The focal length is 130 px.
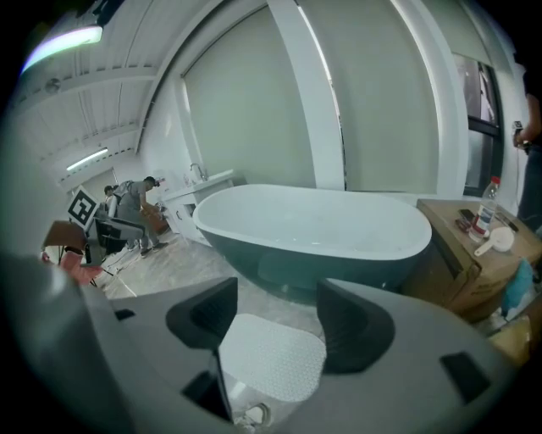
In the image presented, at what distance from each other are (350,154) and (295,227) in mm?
716

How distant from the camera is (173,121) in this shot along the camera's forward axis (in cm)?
130.9

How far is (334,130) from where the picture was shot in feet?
2.24

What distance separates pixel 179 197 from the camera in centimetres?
109.9

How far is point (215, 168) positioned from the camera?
1569 mm

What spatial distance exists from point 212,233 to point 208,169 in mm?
1496

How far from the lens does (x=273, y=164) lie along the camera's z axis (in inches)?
46.08

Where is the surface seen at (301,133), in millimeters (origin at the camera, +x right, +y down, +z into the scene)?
(216, -669, 919)

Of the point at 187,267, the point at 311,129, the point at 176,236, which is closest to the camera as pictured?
the point at 311,129

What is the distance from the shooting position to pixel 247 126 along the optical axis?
1.10 m

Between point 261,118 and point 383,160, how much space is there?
1.08 metres

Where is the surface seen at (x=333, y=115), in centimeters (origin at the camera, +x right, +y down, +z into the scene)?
(36.7, -63.6, 64.5)

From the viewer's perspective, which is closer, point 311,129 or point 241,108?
point 311,129

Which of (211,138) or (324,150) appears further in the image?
(211,138)

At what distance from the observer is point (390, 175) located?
2.464 feet

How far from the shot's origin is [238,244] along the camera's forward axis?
19.51 inches

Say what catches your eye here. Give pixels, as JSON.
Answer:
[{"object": "mat", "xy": [272, 355]}]

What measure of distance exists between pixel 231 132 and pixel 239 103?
313 mm
